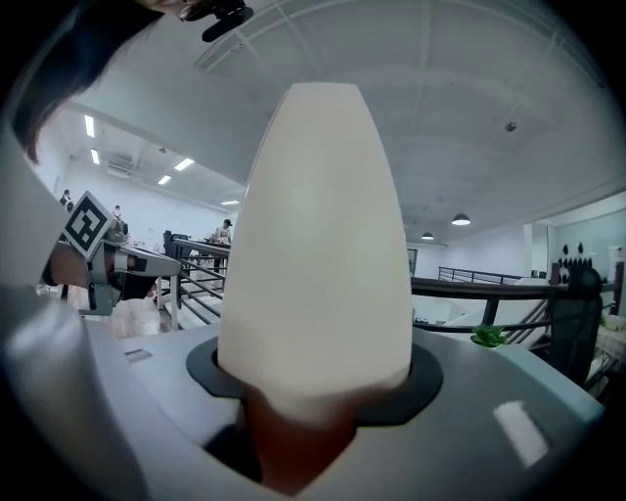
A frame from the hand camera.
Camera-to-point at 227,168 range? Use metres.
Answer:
2.079
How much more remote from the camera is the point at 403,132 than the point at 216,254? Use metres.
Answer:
1.005
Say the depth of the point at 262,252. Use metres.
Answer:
0.061
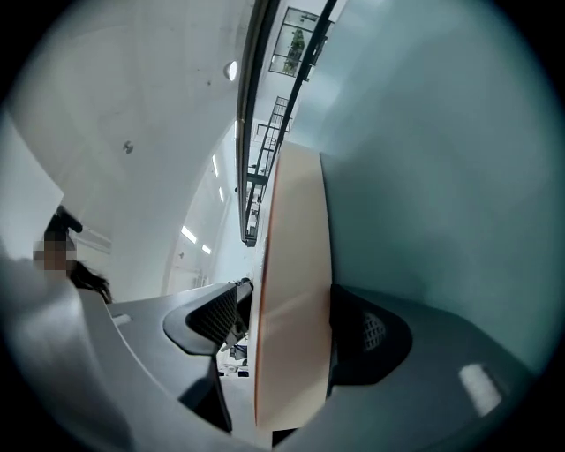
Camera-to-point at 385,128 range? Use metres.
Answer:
0.071
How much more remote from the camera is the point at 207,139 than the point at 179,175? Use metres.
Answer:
0.456
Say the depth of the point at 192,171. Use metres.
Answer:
2.386
